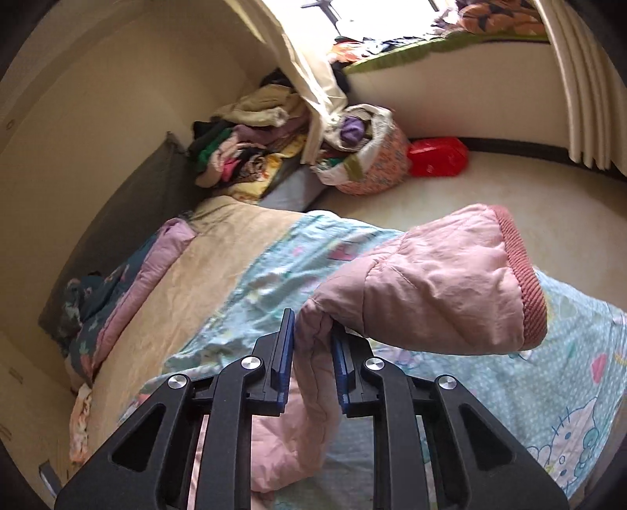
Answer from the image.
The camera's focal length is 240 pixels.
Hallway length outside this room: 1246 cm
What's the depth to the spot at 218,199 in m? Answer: 1.3
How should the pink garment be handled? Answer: Grip the fabric gently, without snagging it.
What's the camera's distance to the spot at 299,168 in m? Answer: 1.5
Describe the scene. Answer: A two-fingered gripper holds a piece of pink quilted fabric with a ribbed edge above a bed. The bed has tan and light blue patterned covers, with a pile of folded clothes at its far end. Behind it are a stuffed bag, a red item on the floor and a curtained window.
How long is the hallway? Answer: 1246 cm
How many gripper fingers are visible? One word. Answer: Two
